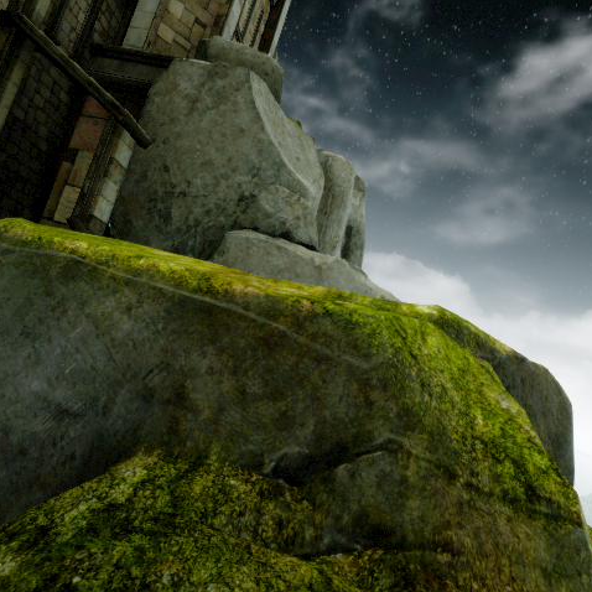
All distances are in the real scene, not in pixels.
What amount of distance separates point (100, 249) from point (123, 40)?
11.5m

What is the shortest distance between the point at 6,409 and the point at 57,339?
1.33 ft

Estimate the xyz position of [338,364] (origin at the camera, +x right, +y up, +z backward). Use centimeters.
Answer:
(17, -27, -160)

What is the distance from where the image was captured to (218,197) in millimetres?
8704

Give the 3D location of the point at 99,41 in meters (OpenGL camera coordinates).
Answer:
(-5.57, 7.19, -10.86)

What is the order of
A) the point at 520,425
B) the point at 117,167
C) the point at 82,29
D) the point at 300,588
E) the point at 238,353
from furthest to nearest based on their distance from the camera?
the point at 82,29 → the point at 117,167 → the point at 520,425 → the point at 238,353 → the point at 300,588

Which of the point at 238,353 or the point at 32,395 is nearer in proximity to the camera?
the point at 238,353

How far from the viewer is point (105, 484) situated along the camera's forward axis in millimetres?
1367

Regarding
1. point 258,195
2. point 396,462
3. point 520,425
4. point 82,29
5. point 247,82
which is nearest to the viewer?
point 396,462

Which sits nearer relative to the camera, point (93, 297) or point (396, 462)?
point (396, 462)

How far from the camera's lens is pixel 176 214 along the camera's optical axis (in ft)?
28.7

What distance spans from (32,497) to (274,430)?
3.84 feet

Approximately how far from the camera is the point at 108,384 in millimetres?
1777

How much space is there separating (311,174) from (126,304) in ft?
33.4

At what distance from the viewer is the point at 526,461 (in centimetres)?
159

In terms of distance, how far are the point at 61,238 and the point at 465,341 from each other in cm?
271

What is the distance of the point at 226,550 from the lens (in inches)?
44.4

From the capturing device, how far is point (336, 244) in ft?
46.2

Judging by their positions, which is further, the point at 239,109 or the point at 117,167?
the point at 239,109

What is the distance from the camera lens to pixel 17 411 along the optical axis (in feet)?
6.05

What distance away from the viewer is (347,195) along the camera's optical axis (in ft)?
45.9

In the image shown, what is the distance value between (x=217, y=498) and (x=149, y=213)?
28.1ft

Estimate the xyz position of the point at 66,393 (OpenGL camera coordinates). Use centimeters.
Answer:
(-110, -46, -182)
